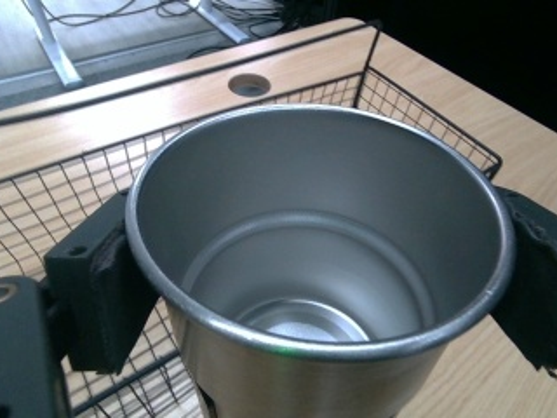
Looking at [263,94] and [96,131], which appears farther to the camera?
[263,94]

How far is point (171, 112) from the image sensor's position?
1.305 feet

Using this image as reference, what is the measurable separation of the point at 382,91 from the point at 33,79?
1.520 metres

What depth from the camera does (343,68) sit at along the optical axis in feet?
1.572

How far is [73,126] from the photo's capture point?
0.373 meters

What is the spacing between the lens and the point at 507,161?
37.9 centimetres

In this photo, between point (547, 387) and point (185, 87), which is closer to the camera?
point (547, 387)

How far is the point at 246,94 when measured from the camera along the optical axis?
0.429 meters

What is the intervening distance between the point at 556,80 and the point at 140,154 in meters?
0.814

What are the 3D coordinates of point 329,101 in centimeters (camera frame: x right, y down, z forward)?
(5.9, -12.2, 42.9)

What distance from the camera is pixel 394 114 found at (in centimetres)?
42.1

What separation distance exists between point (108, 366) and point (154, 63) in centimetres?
173.3

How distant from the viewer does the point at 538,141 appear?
404mm

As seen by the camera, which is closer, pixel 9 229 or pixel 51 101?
pixel 9 229

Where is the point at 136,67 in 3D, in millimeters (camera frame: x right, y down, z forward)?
(-586, -587, 1576)

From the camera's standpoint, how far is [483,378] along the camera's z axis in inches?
9.29

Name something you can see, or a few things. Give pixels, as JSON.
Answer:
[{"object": "cup", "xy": [314, 199]}, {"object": "basket mesh", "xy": [0, 218]}]

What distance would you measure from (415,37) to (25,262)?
109.0 cm
